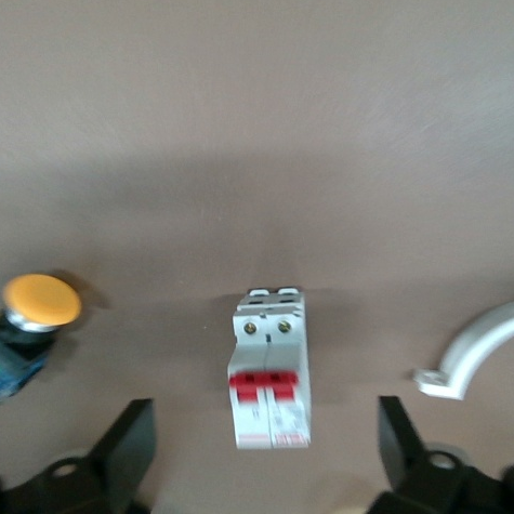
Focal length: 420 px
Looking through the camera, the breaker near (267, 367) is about 20.3 cm away.
